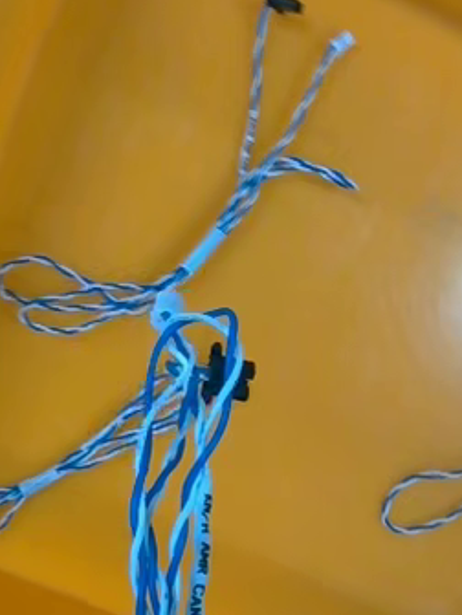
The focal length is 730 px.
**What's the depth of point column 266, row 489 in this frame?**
About 11.5 in

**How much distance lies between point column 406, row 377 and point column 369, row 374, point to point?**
About 0.6 in

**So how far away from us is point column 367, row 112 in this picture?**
About 11.0 in

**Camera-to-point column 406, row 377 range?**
About 11.5 in

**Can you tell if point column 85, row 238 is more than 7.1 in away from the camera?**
Yes

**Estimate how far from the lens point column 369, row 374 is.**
About 11.5 in

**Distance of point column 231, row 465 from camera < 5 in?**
No

